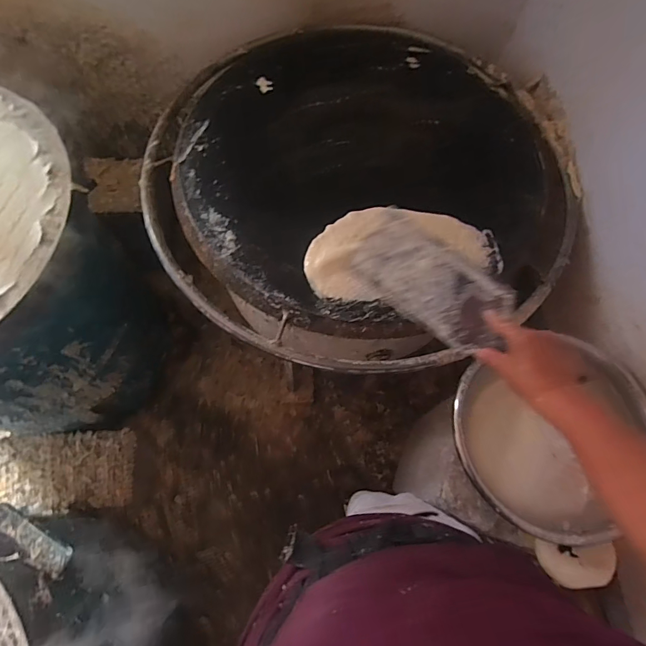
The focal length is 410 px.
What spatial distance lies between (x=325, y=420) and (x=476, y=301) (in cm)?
85.2

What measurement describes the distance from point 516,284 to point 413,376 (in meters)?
0.753

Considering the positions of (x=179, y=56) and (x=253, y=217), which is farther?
(x=179, y=56)

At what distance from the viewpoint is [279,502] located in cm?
122.2

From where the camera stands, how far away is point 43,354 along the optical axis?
79.7 centimetres

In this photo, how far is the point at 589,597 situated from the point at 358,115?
37.77 inches

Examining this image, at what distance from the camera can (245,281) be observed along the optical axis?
2.022ft

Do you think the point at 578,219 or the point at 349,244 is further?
the point at 578,219

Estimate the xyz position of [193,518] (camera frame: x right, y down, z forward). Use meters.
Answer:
(-0.382, 0.575, 1.197)

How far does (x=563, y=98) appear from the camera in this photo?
78.1 cm

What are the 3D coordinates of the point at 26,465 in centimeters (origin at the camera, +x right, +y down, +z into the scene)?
(-77.9, 37.4, 107.1)

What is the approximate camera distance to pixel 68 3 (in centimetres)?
89.1

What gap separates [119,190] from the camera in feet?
3.765

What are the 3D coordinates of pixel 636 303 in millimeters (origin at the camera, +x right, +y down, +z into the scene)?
(485, -31, 630)

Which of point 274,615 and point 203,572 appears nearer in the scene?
point 274,615

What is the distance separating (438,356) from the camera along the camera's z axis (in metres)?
0.609

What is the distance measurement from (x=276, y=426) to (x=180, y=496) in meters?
0.344

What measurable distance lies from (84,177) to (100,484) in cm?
81.5

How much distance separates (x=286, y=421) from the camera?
1.303 meters

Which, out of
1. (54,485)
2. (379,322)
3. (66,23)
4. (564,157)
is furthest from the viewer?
(54,485)

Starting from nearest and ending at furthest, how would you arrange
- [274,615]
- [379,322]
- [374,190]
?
1. [274,615]
2. [379,322]
3. [374,190]

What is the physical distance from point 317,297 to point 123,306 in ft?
2.106

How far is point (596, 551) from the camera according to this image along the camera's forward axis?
22.22 inches
